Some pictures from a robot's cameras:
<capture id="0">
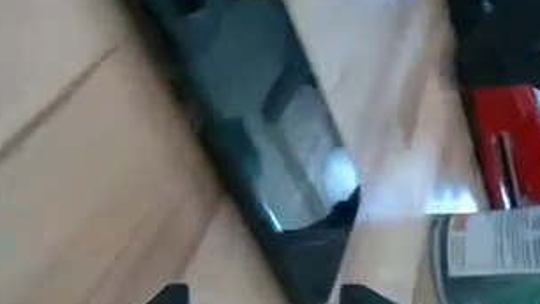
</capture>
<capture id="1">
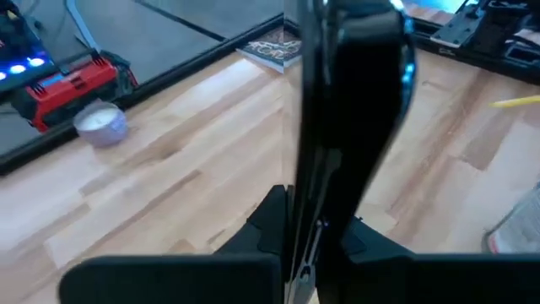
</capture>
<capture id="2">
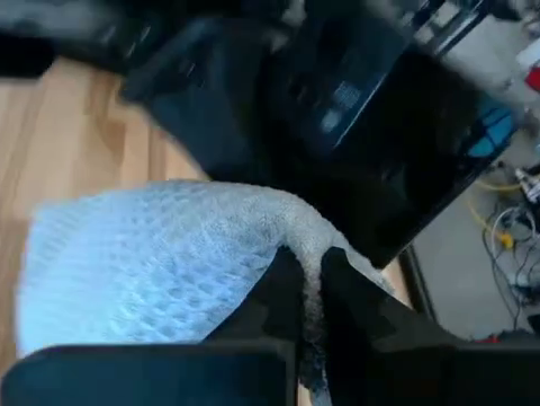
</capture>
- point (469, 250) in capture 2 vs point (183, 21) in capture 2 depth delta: 1948 mm
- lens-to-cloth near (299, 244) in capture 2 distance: 99 mm
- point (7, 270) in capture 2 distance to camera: 267 mm
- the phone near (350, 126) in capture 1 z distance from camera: 48 mm
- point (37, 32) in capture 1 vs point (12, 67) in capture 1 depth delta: 423 mm
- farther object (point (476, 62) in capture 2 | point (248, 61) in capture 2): Point (476, 62) in capture 2
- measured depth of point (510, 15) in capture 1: 401 mm
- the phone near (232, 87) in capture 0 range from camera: 164 mm
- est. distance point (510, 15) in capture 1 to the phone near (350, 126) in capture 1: 528 mm
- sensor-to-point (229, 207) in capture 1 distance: 309 mm
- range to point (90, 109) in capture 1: 392 mm
